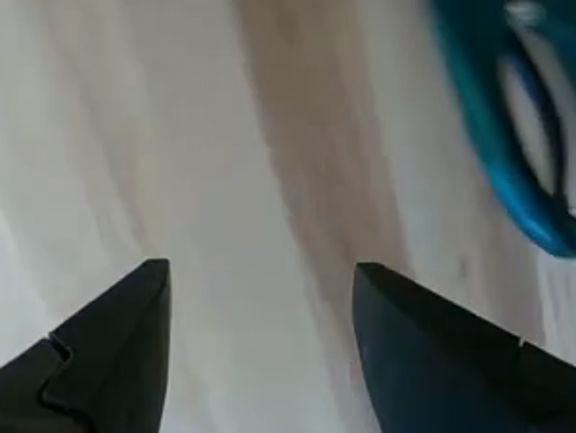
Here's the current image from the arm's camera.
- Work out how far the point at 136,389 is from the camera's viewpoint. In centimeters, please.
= 7.8
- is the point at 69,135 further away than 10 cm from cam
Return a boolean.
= true
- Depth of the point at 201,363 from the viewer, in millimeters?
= 289
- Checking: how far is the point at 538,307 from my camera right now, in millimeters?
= 246
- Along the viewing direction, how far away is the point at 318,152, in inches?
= 9.3
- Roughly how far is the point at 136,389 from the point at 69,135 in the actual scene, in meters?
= 0.199
